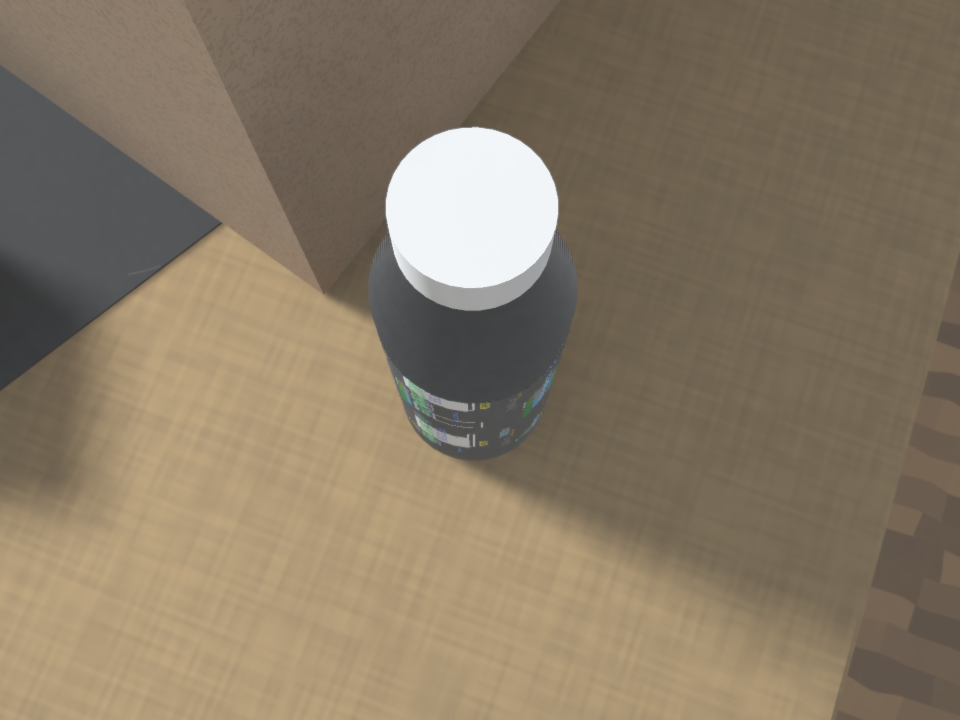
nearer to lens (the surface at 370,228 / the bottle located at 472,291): the bottle located at 472,291
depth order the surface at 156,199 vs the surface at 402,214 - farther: the surface at 156,199
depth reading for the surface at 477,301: 0.177 meters
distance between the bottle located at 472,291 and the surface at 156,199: 0.193 meters
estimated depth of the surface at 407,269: 0.176 meters
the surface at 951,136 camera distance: 0.336 meters
